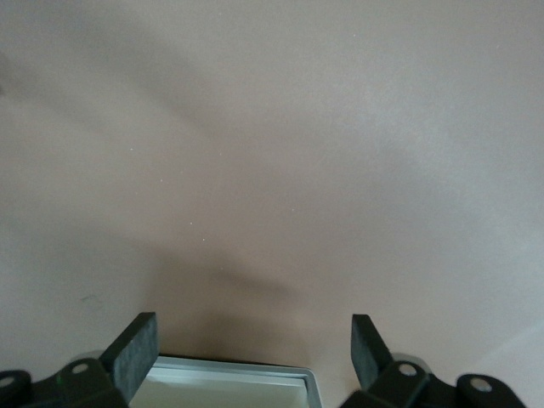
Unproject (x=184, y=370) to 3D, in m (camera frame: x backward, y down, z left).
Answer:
(-0.469, 0.233, 0.129)

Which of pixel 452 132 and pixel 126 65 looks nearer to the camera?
pixel 126 65

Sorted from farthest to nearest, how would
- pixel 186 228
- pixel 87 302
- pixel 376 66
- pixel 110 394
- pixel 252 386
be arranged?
pixel 252 386
pixel 87 302
pixel 186 228
pixel 376 66
pixel 110 394

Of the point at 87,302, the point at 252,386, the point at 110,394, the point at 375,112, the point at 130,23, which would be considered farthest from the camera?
the point at 252,386

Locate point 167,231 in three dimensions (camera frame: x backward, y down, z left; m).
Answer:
(-0.376, 0.027, 0.122)

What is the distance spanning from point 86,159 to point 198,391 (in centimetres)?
36.3

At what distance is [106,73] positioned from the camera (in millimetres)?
291

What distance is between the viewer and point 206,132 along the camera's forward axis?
324 mm

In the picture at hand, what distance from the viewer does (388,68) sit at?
0.308 m

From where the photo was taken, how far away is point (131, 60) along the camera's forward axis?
0.288 m

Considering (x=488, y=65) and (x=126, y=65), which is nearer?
(x=126, y=65)

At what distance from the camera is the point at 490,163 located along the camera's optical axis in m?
0.367

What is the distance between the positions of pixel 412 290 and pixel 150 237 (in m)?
0.353

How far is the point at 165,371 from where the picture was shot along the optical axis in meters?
0.459

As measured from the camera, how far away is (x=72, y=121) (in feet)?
1.013

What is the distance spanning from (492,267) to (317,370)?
0.990ft

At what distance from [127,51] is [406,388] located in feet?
1.031

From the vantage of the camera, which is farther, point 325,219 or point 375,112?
point 325,219

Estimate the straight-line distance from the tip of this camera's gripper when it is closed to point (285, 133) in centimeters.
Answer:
21.7

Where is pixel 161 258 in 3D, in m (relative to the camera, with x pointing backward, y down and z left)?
(-0.394, 0.061, 0.136)

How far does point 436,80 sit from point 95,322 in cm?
49.7

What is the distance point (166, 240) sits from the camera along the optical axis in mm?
381

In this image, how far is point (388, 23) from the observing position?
0.289 m

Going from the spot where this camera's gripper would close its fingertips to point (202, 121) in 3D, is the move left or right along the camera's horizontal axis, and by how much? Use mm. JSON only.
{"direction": "left", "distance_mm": 59}

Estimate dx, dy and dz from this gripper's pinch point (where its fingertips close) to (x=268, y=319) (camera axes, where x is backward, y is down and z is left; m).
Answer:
(-0.296, 0.094, -0.001)

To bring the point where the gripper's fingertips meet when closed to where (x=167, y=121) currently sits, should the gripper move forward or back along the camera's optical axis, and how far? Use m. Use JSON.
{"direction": "forward", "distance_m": 0.152}

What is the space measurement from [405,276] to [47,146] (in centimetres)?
44.4
